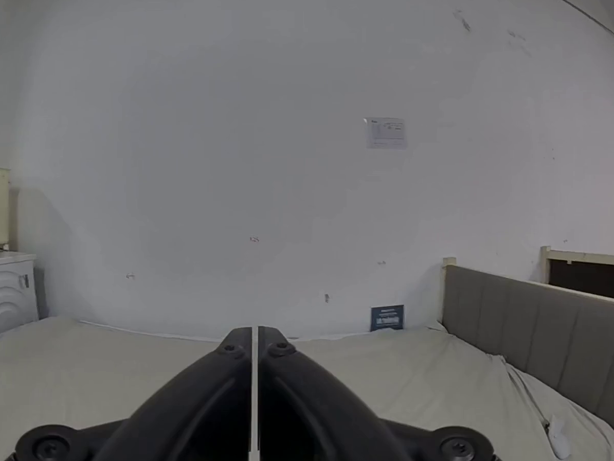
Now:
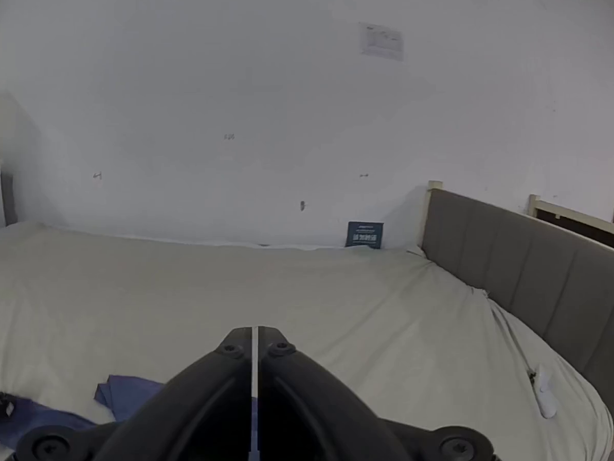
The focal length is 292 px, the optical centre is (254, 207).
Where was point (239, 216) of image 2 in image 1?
[267, 312]
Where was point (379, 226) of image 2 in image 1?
[400, 308]
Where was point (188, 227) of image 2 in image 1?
[220, 324]
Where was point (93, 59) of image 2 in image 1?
[120, 165]
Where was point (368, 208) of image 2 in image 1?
[388, 292]
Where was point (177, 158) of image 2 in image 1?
[206, 260]
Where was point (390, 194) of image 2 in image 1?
[407, 276]
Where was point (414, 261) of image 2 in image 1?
[436, 337]
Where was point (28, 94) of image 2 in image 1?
[57, 194]
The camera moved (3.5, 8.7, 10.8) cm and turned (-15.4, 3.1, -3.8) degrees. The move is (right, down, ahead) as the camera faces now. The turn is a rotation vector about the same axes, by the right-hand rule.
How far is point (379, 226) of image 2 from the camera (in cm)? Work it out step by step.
Match in image 1: (400, 308)
Lens distortion: too large to triangulate
Depth by eye: about 130.6 cm
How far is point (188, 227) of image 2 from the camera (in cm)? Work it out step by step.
Match in image 1: (220, 324)
Lens distortion: too large to triangulate
Depth by eye: about 132.9 cm
